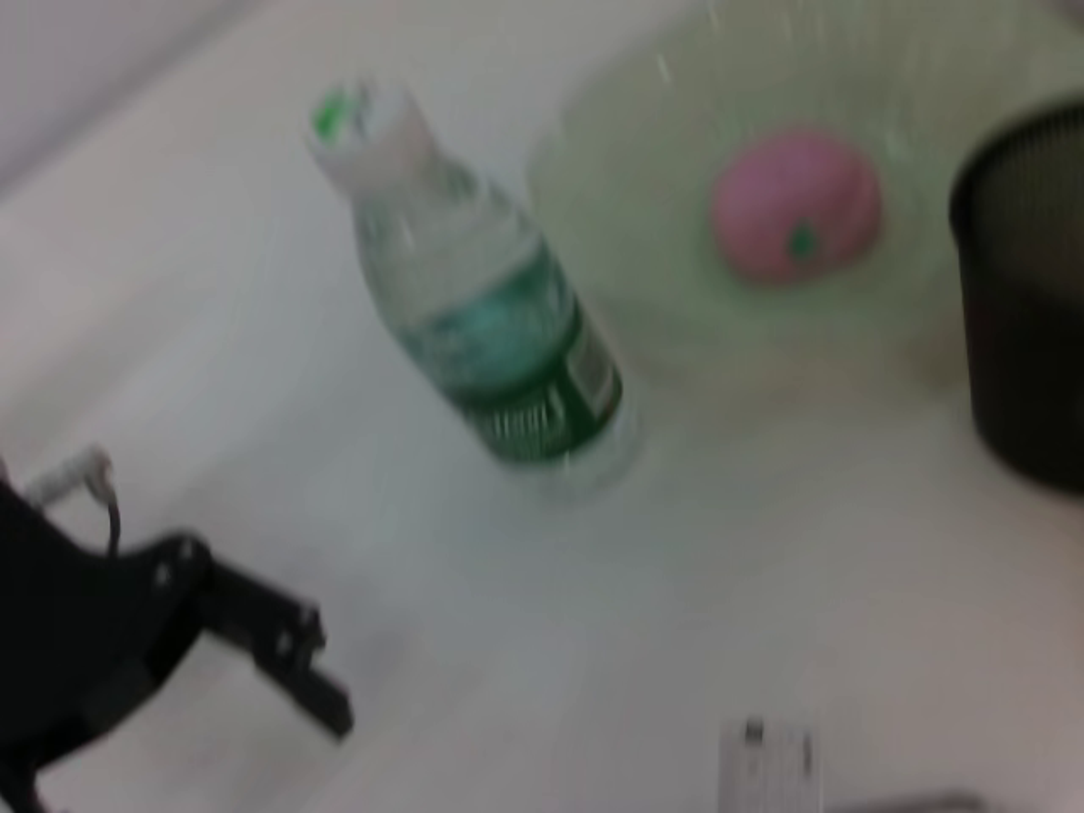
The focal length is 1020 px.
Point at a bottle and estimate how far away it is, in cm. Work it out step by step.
Position in the image: (464, 278)
Edges: (398, 338), (540, 235)
Size in the image = sqrt((540 - 398)**2 + (338 - 235)**2) = 175 px
Physical size ~ 5.3 cm
Distance = focal length * physical size / size in the image = 1020 * 5.3 / 175 = 30.9 cm
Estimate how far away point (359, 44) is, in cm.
59.0
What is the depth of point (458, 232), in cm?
29.1
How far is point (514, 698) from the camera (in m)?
0.344
